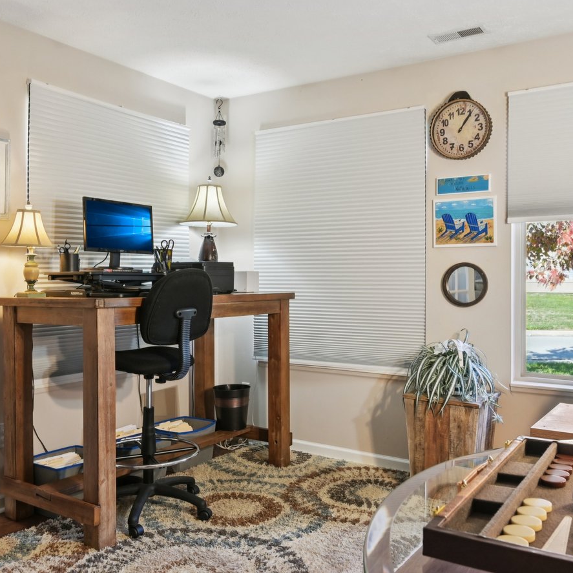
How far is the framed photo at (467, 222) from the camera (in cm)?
333.2
